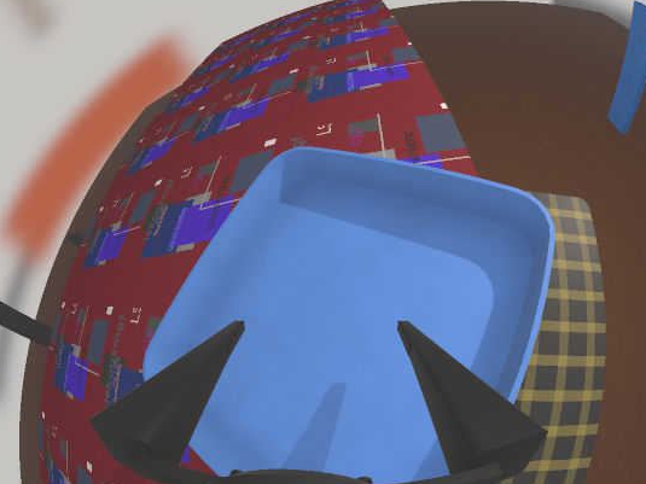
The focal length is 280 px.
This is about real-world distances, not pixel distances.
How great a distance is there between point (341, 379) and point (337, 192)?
20.3cm

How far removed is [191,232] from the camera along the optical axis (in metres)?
0.388

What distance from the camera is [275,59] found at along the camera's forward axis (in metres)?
0.681

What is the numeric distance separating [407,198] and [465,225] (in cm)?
6.8

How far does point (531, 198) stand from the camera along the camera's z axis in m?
0.183

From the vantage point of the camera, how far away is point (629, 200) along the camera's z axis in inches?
30.69

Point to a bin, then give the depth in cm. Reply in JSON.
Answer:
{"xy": [341, 308], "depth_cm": 24.8}

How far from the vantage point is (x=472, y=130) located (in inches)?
52.57

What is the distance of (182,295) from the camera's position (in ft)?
0.861

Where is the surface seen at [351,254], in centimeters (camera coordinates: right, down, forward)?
(2.8, 1.2, 27.3)

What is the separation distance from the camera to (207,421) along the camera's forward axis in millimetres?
226

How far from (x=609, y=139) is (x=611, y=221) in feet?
2.223

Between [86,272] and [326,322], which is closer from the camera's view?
[326,322]

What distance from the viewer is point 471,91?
1517mm

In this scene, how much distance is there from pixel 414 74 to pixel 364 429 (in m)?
0.519

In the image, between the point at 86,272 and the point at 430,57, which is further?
the point at 430,57

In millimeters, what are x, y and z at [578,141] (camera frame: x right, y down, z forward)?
(1456, -572, 1045)

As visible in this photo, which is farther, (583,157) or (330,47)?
(583,157)
